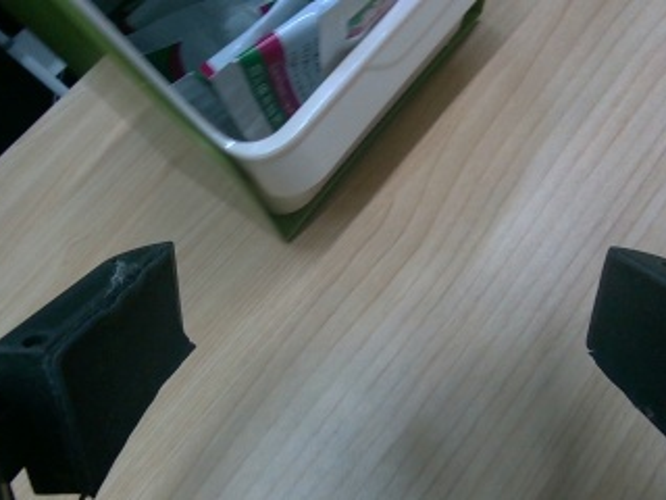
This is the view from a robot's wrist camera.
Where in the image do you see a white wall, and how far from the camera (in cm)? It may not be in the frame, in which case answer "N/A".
N/A
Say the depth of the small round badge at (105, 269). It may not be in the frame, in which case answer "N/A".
N/A
Tell me if the white tray at (319, 157) is nearer to the camera than 6 centimeters. Answer yes or no. It may not be in the frame, in which case answer "N/A".
No.
Point to a green box, then give the depth in cm. It may not be in the frame, in which case answer "N/A".
(294, 180), 13.1 centimeters
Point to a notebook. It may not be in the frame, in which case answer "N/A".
N/A
What's the depth to point (423, 396)?
13.4 centimeters.
Is the packets at (284, 63) less than 5 centimeters out from the lens? Answer yes or no. It may not be in the frame, in which case answer "N/A".
No.
